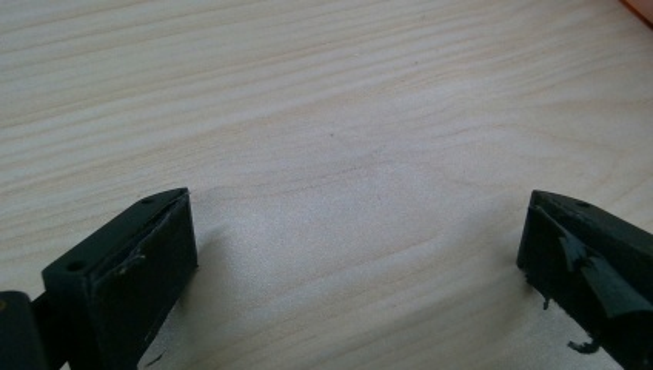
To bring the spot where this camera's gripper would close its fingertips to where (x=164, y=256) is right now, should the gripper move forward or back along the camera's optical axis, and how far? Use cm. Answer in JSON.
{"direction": "back", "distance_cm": 3.3}

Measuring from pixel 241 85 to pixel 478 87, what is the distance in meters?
0.11

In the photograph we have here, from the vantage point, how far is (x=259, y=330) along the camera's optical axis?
0.12 meters

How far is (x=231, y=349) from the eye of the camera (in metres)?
0.12

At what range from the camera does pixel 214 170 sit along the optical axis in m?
0.14

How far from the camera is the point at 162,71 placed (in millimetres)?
157

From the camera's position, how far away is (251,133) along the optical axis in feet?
0.48

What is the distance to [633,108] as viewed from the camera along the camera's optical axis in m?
0.16

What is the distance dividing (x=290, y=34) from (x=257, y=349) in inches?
5.65

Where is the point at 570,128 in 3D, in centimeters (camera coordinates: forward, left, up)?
(15.1, -11.1, 2.6)

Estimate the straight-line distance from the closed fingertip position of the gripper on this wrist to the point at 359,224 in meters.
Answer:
0.02

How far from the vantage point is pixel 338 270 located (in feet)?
0.41

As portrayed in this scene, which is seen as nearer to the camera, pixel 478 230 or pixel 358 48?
pixel 478 230

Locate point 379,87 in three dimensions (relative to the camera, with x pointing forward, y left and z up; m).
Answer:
(0.157, -0.025, 0.046)

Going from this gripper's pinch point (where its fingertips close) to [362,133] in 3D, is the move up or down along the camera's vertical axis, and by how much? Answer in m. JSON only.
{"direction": "up", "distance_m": 0.030}

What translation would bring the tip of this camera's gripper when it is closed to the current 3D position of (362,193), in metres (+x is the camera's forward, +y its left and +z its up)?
(0.023, -0.005, 0.004)

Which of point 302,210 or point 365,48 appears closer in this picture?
point 302,210

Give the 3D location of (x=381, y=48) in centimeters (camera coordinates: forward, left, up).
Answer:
(16.6, -2.7, 6.8)

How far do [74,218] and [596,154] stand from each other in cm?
21.9

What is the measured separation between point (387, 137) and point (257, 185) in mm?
59

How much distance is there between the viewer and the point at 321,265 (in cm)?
12.6

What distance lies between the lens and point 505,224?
0.13 m

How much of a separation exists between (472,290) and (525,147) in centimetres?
6.9

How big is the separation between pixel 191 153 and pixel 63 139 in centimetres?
5.5
